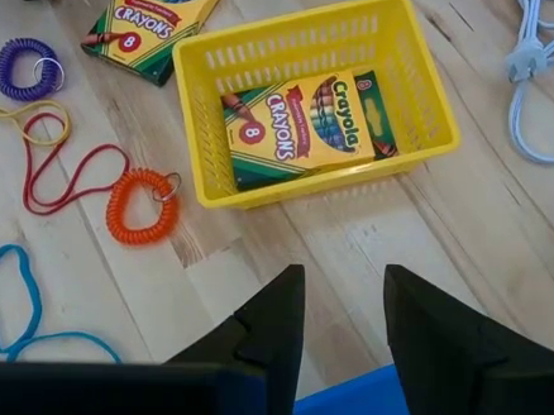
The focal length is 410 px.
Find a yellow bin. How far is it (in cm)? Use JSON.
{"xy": [359, 33], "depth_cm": 27.9}
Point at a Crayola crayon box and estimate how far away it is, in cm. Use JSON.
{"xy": [297, 132], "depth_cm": 28.5}
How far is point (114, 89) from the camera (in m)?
0.314
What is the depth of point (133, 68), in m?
0.308
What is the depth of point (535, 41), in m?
0.283
